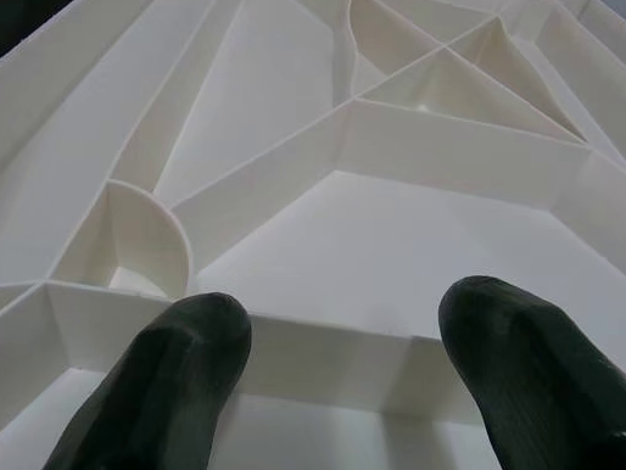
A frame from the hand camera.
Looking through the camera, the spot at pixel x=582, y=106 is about 28.5 centimetres away.
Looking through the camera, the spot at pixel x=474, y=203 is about 19.8 centimetres away.
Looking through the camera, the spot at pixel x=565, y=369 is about 6.5 centimetres away.
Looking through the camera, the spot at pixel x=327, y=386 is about 12.2 centimetres away.
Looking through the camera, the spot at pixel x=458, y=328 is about 9.4 centimetres away.
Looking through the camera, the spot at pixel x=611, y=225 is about 18.7 centimetres away.
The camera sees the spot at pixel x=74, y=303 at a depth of 10.2 centimetres.
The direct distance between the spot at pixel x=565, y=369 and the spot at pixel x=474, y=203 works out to 13.9 centimetres.
